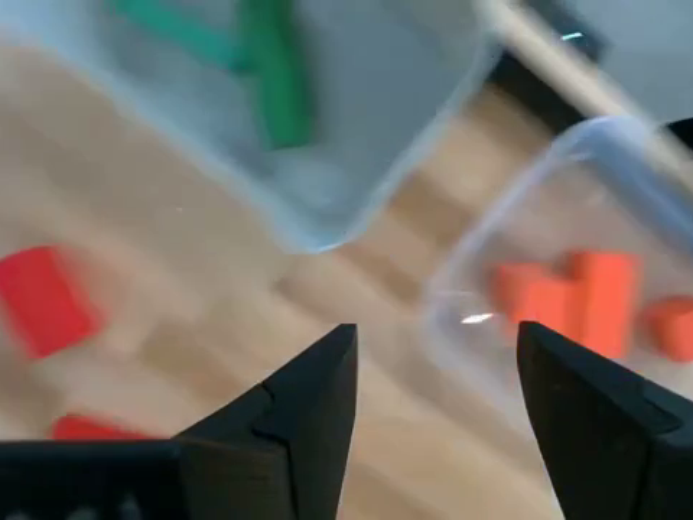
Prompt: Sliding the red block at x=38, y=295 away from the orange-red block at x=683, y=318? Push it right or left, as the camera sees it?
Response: Left.

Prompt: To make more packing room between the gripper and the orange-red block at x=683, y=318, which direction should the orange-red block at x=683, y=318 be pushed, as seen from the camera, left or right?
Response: Right.

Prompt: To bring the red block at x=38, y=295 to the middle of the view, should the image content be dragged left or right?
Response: Right.

